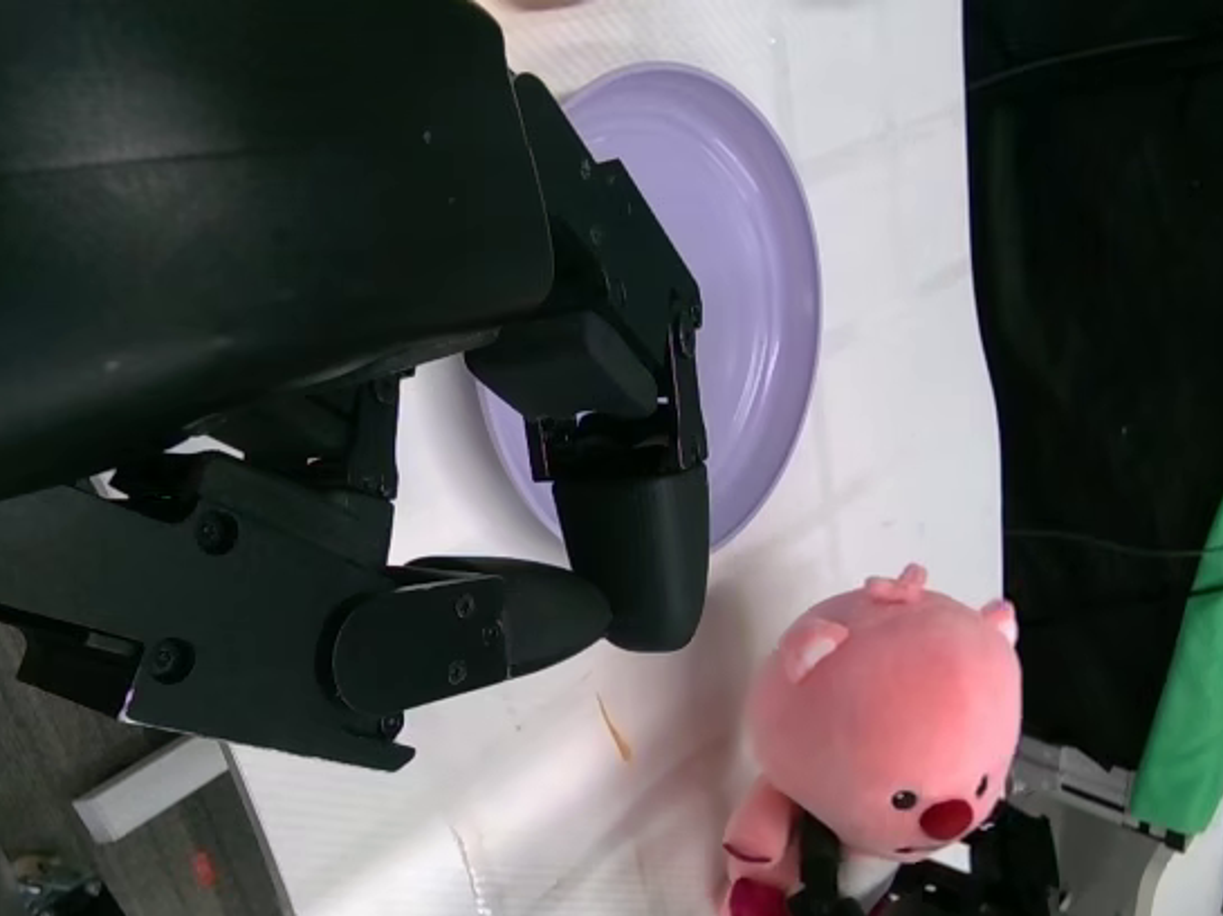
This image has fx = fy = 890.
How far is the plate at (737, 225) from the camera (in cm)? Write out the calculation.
True size ≈ 18.5 cm
Opposite edges: (655, 66), (789, 459)
Size in the image = √((789 − 655)² + (459 − 66)²) = 415 px
Depth = focal length × true size ÷ size in the image = 890 × 18.5 ÷ 415 = 39.7 cm
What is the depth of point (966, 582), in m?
0.678
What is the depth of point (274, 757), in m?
0.309
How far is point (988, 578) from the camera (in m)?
0.708
